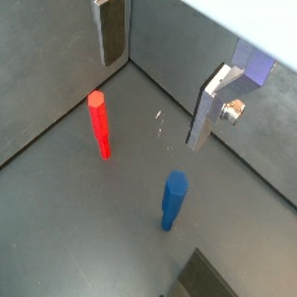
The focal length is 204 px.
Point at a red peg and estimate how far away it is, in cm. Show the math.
Position in the image: (100, 124)
Edges: (94, 91), (104, 159)
Size in the image = sqrt((104 - 94)**2 + (159 - 91)**2) = 69 px
Physical size ~ 10.0 cm
Depth = focal length * physical size / size in the image = 204 * 10.0 / 69 = 29.6 cm
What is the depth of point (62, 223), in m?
0.286
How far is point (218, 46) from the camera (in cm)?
33.1
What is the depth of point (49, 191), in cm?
30.8
